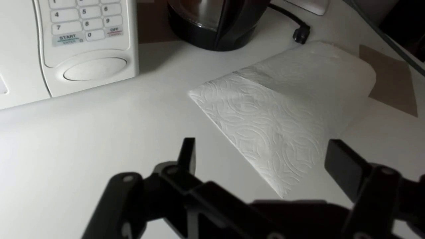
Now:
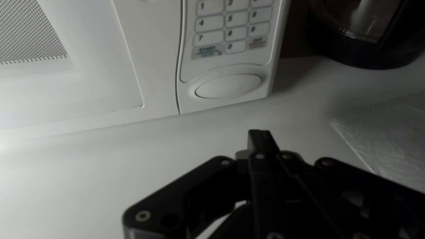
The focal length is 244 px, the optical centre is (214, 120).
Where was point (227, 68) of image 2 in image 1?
[91, 53]
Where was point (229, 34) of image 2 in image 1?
[86, 24]
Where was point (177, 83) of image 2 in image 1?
[42, 68]
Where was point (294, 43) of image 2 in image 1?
[160, 29]
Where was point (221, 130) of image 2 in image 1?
[97, 108]
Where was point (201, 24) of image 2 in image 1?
[56, 15]
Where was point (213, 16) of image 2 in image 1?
[68, 9]
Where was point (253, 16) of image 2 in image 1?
[105, 10]
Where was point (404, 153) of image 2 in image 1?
[235, 109]
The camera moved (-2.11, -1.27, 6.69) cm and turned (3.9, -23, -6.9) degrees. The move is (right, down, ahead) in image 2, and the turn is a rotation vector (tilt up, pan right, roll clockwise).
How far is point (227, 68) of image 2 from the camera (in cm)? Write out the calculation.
Match in image 1: (91, 53)
Lens distortion: small
Corrected for the turn = (91, 53) rotated by (-3.9, 23, 6.9) degrees = (206, 69)
Disparity in x = 206 − 227 = -21 px
Pixels from centre = 206 − 214 = -8 px
Depth = (focal length × move right − pixels from centre × move ahead) / disparity = (244 × (-2.11) − (-8) × 6.69) / (-21) = (-514.84 − (-53.52)) / (-21) = -461.32 / (-21) = 22.0 cm
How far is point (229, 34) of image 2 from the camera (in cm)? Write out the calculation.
Match in image 1: (86, 24)
Lens distortion: small
Corrected for the turn = (86, 24) rotated by (-3.9, 23, 6.9) degrees = (205, 44)
Disparity in x = 205 − 229 = -24 px
Pixels from centre = 205 − 214 = -9 px
Depth = (focal length × move right − pixels from centre × move ahead) / disparity = (244 × (-2.11) − (-9) × 6.69) / (-24) = (-514.84 − (-60.21)) / (-24) = -454.63 / (-24) = 18.9 cm
